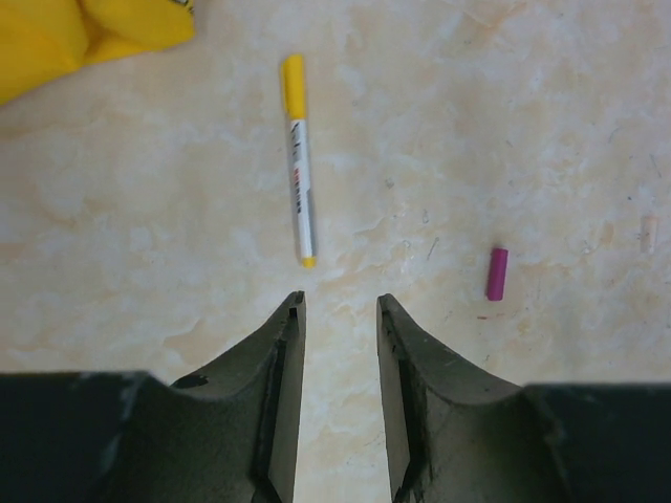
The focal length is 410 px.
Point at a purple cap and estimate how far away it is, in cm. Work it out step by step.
Pixel: (499, 256)
Edge pixels: (494, 301), (500, 249)
Apparent size = √((500 - 494)² + (301 - 249)²) = 52 px
Physical size ≈ 4.1 cm
Depth = focal length × physical size / apparent size = 410 × 4.1 / 52 = 32.3 cm
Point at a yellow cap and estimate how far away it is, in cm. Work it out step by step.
Pixel: (291, 68)
Edge pixels: (292, 56), (296, 118)
Apparent size = √((296 - 292)² + (118 - 56)²) = 62 px
Physical size ≈ 4.0 cm
Depth = focal length × physical size / apparent size = 410 × 4.0 / 62 = 26.5 cm
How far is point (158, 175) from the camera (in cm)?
26.2
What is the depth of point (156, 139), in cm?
25.9
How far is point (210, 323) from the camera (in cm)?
28.0
